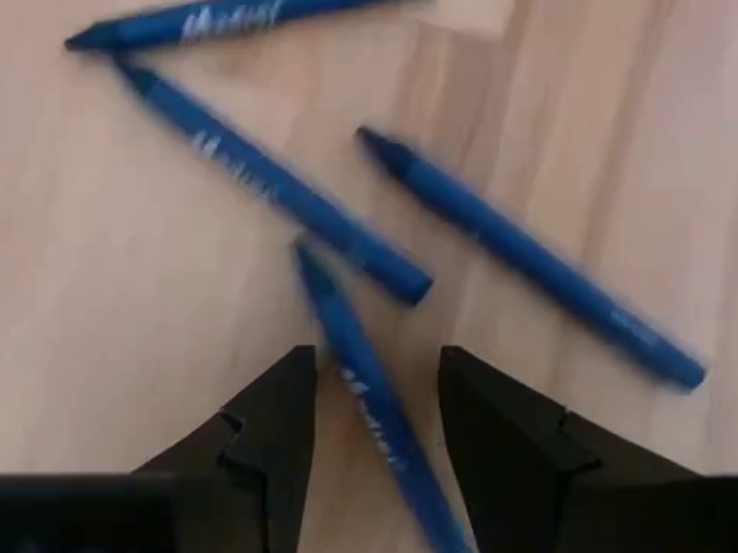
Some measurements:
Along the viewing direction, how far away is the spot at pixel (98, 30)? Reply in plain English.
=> The z-distance from the camera to the spot at pixel (98, 30) is 109 mm.
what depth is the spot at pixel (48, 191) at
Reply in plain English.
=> The distance between the lens and the spot at pixel (48, 191) is 109 mm.
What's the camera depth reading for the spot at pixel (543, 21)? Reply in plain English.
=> The spot at pixel (543, 21) lies at roughly 120 mm from the camera.
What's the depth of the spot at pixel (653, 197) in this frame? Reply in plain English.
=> The camera is separated from the spot at pixel (653, 197) by 116 mm.
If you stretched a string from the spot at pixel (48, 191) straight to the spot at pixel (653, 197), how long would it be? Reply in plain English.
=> The segment joining the spot at pixel (48, 191) and the spot at pixel (653, 197) has a length of 134 mm.
